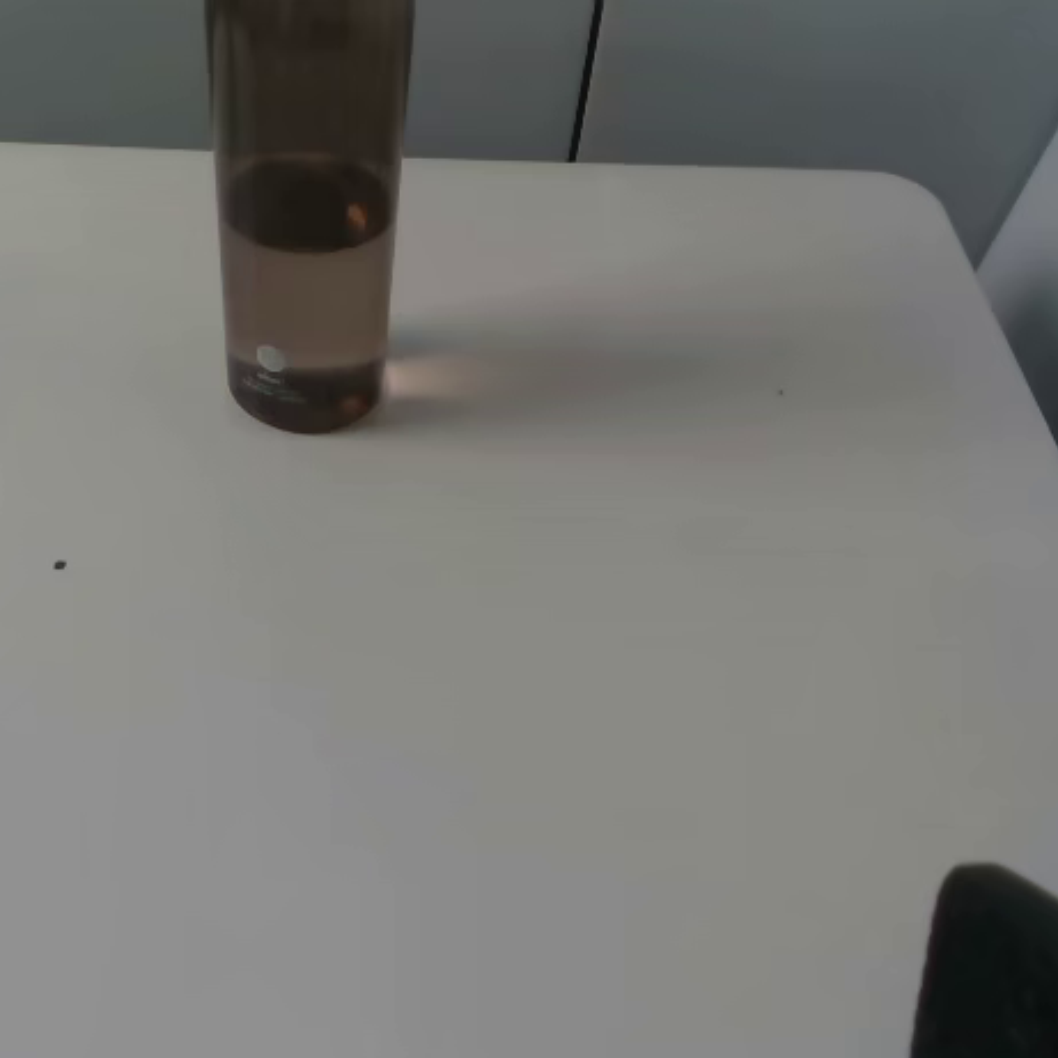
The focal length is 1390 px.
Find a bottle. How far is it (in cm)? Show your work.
Pixel: (310, 255)
Opposite edges: (219, 216), (393, 216)
Span in pixels = 393 − 219 = 174 px
Real span ≈ 5.9 cm
Distance = focal length × real span / span in pixels = 1390 × 5.9 / 174 = 47.1 cm
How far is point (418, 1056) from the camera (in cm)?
34.9
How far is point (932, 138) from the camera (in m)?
0.80
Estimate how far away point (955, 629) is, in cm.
46.5
